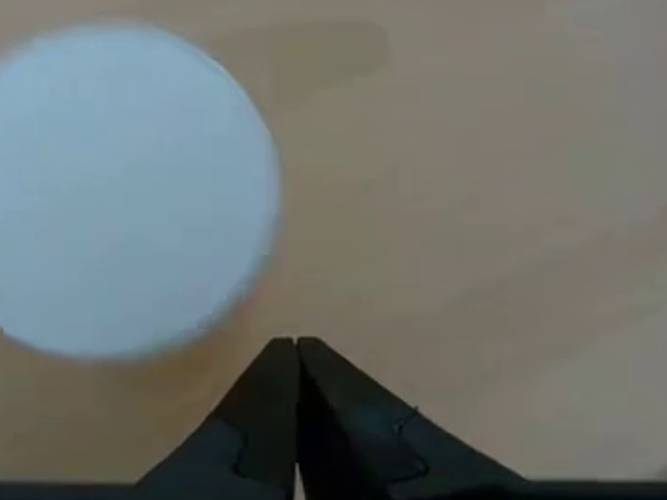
real distance the spot at (552,114) to the spot at (543,461) (cm) = 8.4
the spot at (623,162) depth value (cm) = 16.0
the spot at (597,415) distance to camera (cm) = 14.7
the spot at (608,374) ↔ the spot at (469,123) distance (cm) = 6.8
